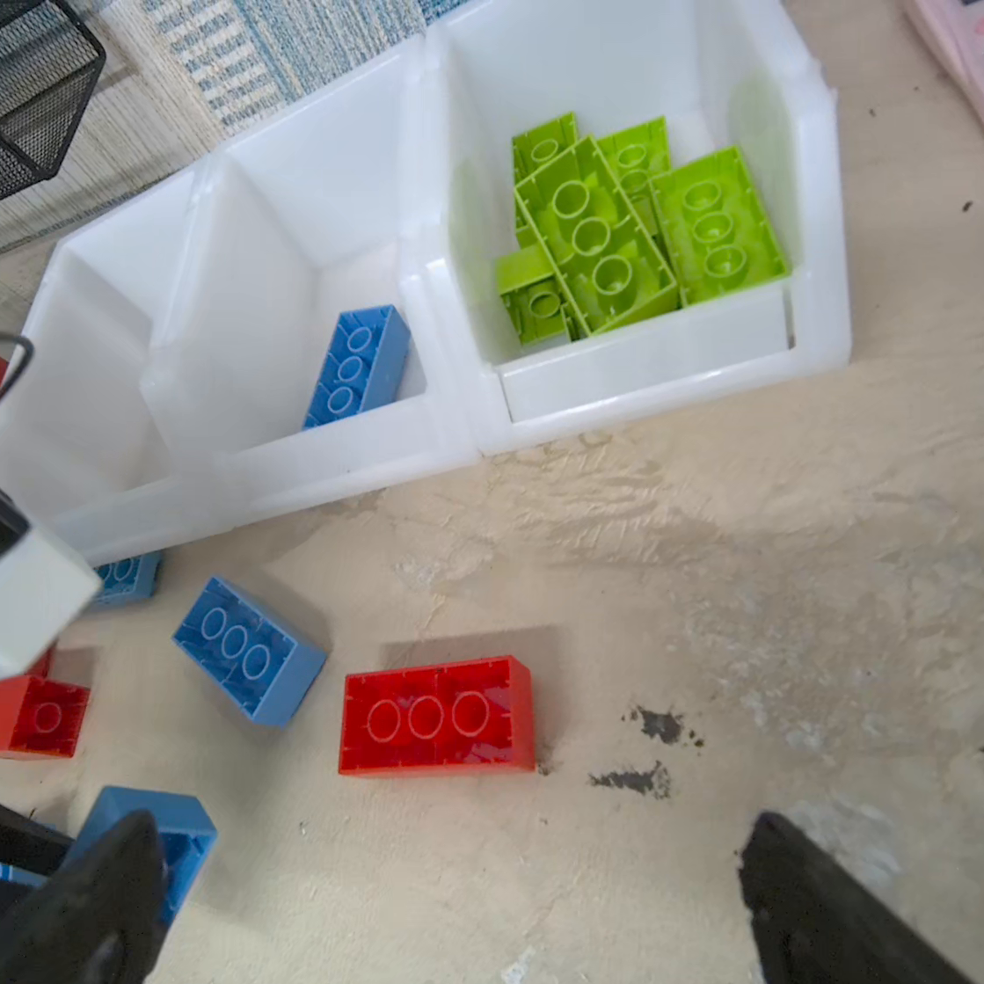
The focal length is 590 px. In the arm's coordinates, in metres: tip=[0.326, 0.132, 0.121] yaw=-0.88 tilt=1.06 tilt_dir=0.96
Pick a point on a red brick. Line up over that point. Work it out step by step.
Red brick: pixel (435, 717)
Going straight down, the gripper lands at: (597, 874)
Error right in the picture ≈ -0.045 m
Error up in the picture ≈ 0.043 m
Picture right, in the arm's axes = (cos(yaw), sin(yaw)) = (cos(-0.88), sin(-0.88)) = (0.637, -0.771)
Picture up, in the arm's axes = (-sin(yaw), cos(yaw)) = (0.771, 0.637)
Move = error right · picture right + error up · picture up = -0.045 · (0.637, -0.771) + 0.043 · (0.771, 0.637) = (0.004, 0.062) m
Goal = tip + move = (0.326, 0.132) + (0.004, 0.062) = (0.330, 0.194) m
Length of the move = √(0.004² + 0.062²) = 0.062 m
Lined up already (within 0.02 m)? 0.062 ≥ 0.02, so no
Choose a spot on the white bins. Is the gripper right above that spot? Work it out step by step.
White bins: pixel (624, 383)
Going straight down, the gripper lands at: (597, 874)
Error right in the picture ≈ 0.036 m
Error up in the picture ≈ 0.132 m
Picture right, in the arm's axes = (cos(yaw), sin(yaw)) = (cos(-0.88), sin(-0.88)) = (0.637, -0.771)
Picture up, in the arm's axes = (-sin(yaw), cos(yaw)) = (0.771, 0.637)
Move = error right · picture right + error up · picture up = 0.036 · (0.637, -0.771) + 0.132 · (0.771, 0.637) = (0.125, 0.056) m
Goal = tip + move = (0.326, 0.132) + (0.125, 0.056) = (0.451, 0.188) m
Length of the move = √(0.125² + 0.056²) = 0.137 m
Lined up (within 0.02 m)? 0.137 ≥ 0.02, so no
